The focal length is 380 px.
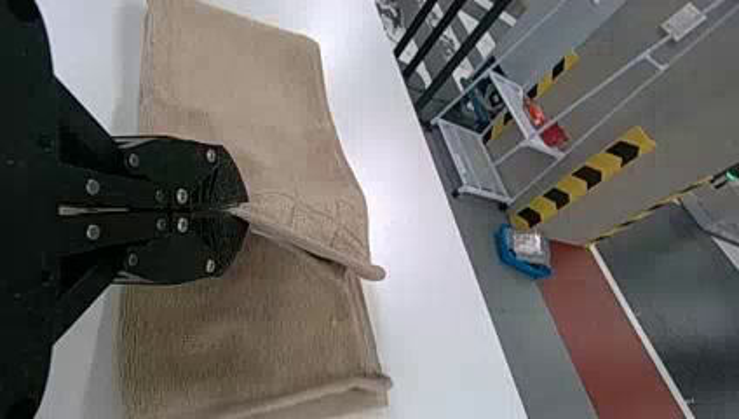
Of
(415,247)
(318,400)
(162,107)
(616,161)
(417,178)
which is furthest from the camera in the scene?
(616,161)

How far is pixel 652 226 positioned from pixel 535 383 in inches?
122.92

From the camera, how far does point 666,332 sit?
2.531 metres

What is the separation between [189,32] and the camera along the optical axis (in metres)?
0.367

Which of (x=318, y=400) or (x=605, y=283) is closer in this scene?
(x=318, y=400)

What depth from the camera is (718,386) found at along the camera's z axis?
2.471 meters

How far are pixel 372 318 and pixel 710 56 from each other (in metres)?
1.979

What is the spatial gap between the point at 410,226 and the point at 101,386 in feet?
0.951

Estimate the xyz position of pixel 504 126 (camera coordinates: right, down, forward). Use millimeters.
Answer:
(816, -512, 2379)

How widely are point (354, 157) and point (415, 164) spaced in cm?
9.6

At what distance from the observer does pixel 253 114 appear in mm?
356

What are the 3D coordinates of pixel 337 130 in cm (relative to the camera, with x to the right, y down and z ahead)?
(-4.4, -9.0, 43.8)

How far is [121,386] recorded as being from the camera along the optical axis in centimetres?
20.3

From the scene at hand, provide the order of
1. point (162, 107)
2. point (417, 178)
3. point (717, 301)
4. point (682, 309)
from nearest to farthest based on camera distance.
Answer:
point (162, 107) → point (417, 178) → point (682, 309) → point (717, 301)

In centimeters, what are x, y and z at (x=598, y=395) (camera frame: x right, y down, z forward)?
(104.2, 87.3, 174.6)

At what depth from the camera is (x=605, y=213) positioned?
222.9cm

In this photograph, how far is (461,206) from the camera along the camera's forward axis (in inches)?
79.78

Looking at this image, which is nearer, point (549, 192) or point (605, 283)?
point (549, 192)

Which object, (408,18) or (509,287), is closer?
(509,287)

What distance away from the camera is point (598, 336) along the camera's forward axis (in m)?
2.042

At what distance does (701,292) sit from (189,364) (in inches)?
175.24

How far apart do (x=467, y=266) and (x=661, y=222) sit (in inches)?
181.94

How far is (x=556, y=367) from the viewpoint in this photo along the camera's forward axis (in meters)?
1.701
